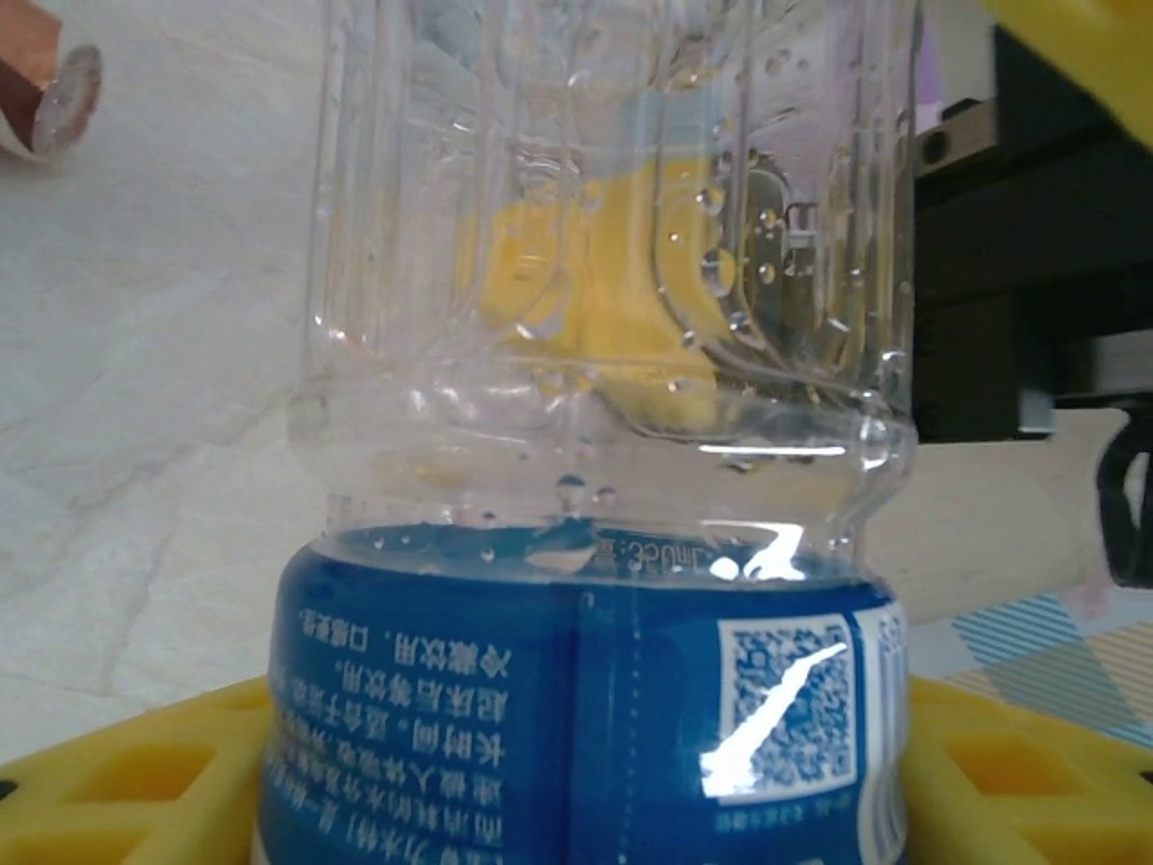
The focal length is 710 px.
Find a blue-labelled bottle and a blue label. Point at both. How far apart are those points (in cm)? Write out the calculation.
Blue-labelled bottle: at (586, 626), depth ≈ 5.0 cm
Blue label: at (471, 719), depth ≈ 4.9 cm
Offset in the image plane ≈ 1.0 cm
Depth offset = 5.0 − 4.9 = 0.1 cm
Total distance = √(offset in the image plane² + depth offset²) = √(1.0² + 0.1²) = 1.0 cm
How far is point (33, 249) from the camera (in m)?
0.302
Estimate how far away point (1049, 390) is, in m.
0.120
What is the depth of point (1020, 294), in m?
0.119
